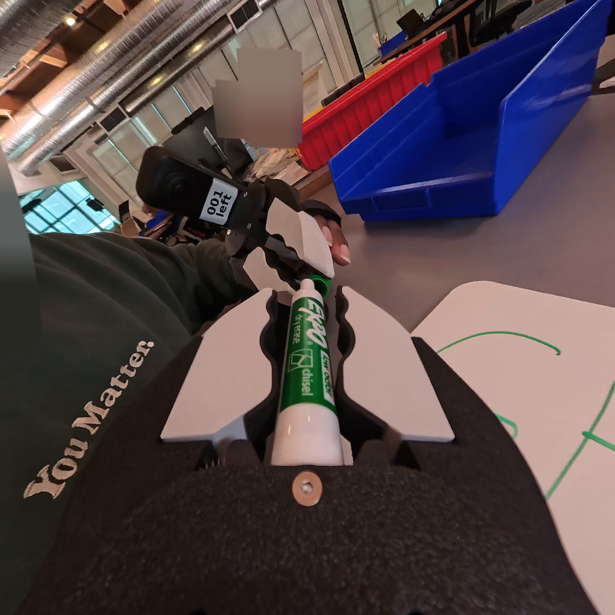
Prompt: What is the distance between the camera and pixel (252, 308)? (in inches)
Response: About 4.3 in from the camera.

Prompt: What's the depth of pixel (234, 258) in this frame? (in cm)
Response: It's roughly 25.0 cm from the lens.

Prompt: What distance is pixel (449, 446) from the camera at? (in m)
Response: About 0.060 m.

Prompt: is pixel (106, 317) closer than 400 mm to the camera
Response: Yes

